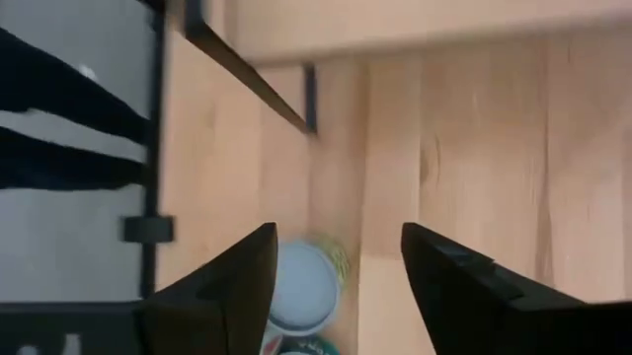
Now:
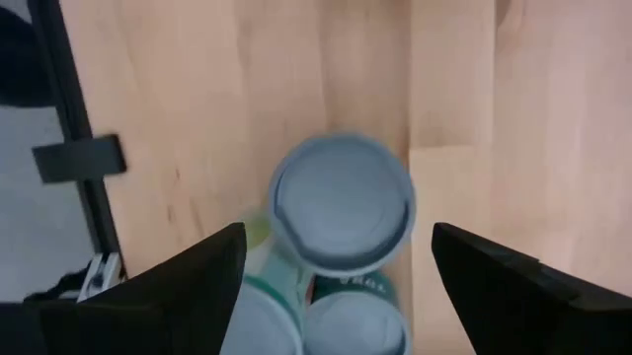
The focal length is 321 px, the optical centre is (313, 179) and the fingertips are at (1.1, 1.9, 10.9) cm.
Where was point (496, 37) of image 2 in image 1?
[420, 191]
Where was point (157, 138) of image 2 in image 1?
[198, 222]
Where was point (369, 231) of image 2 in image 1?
[314, 308]
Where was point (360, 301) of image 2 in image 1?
out of view
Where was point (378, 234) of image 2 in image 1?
[319, 311]
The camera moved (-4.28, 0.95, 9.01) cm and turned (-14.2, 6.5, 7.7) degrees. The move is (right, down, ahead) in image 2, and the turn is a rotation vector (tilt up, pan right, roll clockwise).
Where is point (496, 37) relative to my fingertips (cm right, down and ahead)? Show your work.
Same point in image 1: (420, 191)
Lens distortion: small
With the camera's turn undone = (420, 191) rotated by (14.2, -6.5, -7.7) degrees = (378, 99)
Disparity in x = 378 - 496 = -118 px
Pixels from centre = 378 - 313 = 65 px
Depth = (focal length · move right - pixels from centre · move ahead) / disparity = (321 · (-4.28) - 65 · 9.01) / (-118) = (-1373.88 - 585.65) / (-118) = -1959.53 / (-118) = 16.6 cm
Right of the camera = (x - centre x) · depth / focal length = (496 - 313) · 16.6 / 321 = 9.5 cm
Down from the camera = (y - centre y) · depth / focal length = (37 - 179) · 16.6 / 321 = -7.3 cm
Offset = (right, down, depth) - fingertips = (9.5, -7.3, 16.6) - (1.1, 1.9, 10.9) = (8.4, -9.2, 5.7) cm
Would closing now pinch that exact spot? no
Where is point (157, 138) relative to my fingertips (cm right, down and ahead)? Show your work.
Same point in image 1: (198, 222)
Lens distortion: small
With the camera's turn undone = (198, 222) rotated by (14.2, -6.5, -7.7) degrees = (158, 161)
Disparity in y = 161 - 138 = 23 px
Pixels from centre = 161 - 179 = -18 px
Depth = (focal length · move down - pixels from centre · move ahead) / disparity = (321 · 0.95 - (-18) · 9.01) / 23 = (304.95 - (-162.18)) / 23 = 467.13 / 23 = 20.3 cm
Right of the camera = (x - centre x) · depth / focal length = (157 - 313) · 20.3 / 321 = -9.9 cm
Down from the camera = (y - centre y) · depth / focal length = (138 - 179) · 20.3 / 321 = -2.6 cm
Offset = (right, down, depth) - fingertips = (-9.9, -2.6, 20.3) - (1.1, 1.9, 10.9) = (-11.0, -4.5, 9.4) cm
Would closing now pinch that exact spot? no
